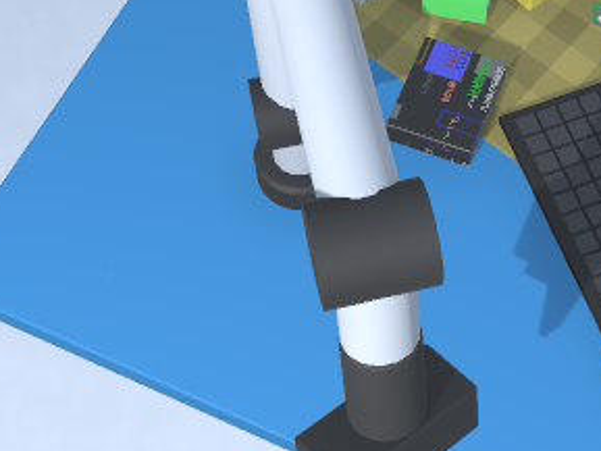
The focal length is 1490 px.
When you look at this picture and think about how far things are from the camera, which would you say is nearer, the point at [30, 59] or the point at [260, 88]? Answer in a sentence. When the point at [30, 59] and the point at [260, 88] are compared by distance to the camera, the closer is the point at [260, 88].
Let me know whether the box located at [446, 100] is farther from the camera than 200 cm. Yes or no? No.
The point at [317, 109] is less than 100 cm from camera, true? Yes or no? Yes.
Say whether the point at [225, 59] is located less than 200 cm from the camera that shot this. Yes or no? Yes.
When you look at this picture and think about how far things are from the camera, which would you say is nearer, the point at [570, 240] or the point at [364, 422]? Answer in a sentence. Weighing the point at [570, 240] against the point at [364, 422] for camera distance, the nearer is the point at [364, 422].
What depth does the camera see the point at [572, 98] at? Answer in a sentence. The range from the camera to the point at [572, 98] is 120.9 cm.
